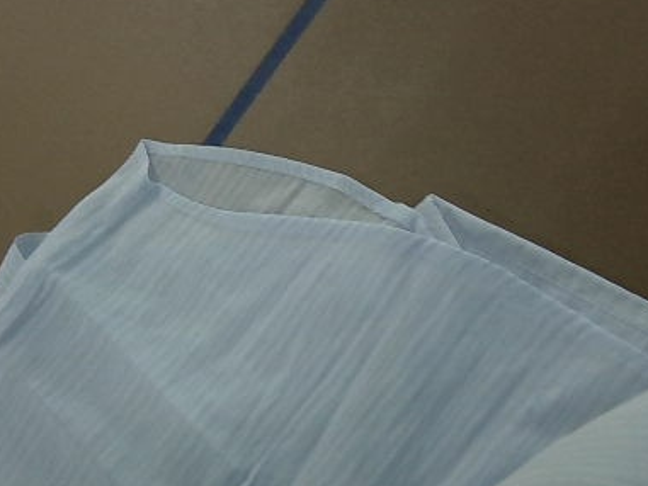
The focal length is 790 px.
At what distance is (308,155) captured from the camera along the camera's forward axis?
0.384 metres

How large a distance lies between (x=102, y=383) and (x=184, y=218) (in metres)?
0.090

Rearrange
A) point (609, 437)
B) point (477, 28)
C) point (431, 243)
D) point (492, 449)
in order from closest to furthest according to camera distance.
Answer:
point (609, 437)
point (492, 449)
point (431, 243)
point (477, 28)

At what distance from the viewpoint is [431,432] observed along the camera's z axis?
332 mm

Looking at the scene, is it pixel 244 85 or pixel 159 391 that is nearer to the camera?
pixel 159 391

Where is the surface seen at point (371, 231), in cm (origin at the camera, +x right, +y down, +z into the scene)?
(2.2, -0.5, 36.1)

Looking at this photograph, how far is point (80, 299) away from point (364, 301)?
0.145 metres

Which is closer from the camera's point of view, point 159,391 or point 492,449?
point 492,449

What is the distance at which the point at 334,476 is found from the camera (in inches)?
13.35

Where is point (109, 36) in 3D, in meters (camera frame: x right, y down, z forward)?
(-0.121, -0.117, 0.443)

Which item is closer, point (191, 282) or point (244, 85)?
point (191, 282)

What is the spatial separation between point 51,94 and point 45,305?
127 mm

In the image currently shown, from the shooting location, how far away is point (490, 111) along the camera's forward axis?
14.34 inches

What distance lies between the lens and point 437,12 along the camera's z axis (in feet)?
1.265

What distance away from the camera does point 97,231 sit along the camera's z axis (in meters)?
0.397

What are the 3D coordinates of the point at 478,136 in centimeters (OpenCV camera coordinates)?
(7.0, -4.8, 36.3)

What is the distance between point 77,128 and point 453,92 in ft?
0.677

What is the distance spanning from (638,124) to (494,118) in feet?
0.199

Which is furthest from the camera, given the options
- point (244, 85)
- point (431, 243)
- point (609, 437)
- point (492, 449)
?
point (244, 85)

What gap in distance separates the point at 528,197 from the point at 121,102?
8.76 inches

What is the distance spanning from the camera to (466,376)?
0.334 m

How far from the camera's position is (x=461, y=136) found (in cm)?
36.5

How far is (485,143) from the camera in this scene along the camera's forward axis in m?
0.361
